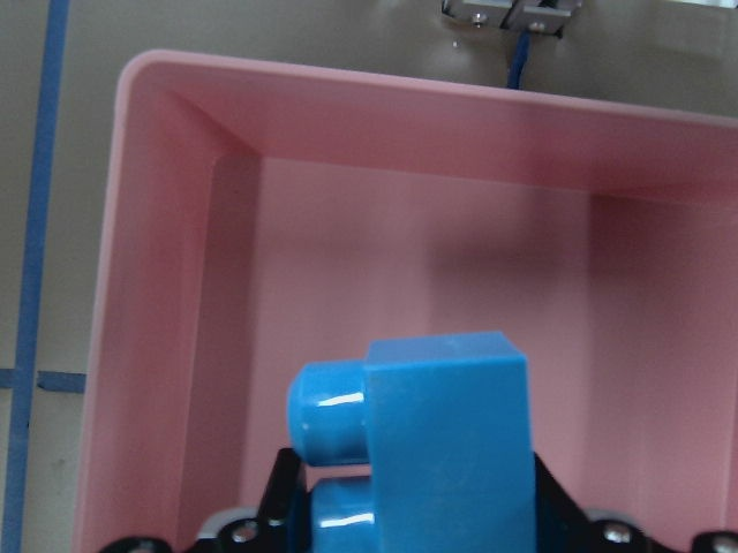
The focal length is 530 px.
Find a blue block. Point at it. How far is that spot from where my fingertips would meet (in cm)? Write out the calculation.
Where the fingertips would meet: pixel (413, 470), depth ≈ 16.0 cm
Blue block: pixel (431, 409), depth ≈ 11.9 cm
Forward = object depth - fingertip depth = 11.9 - 16.0 = -4.1 cm
Right of the fingertips ≈ 0.1 cm
Down from the fingertips ≈ -2.8 cm
Total distance = √(forward² + right² + down²) = √((-4.1)² + 0.1² + (-2.8)²) = 5.0 cm
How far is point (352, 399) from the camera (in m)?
0.128
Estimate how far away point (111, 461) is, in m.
0.196
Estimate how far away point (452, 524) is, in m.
0.121
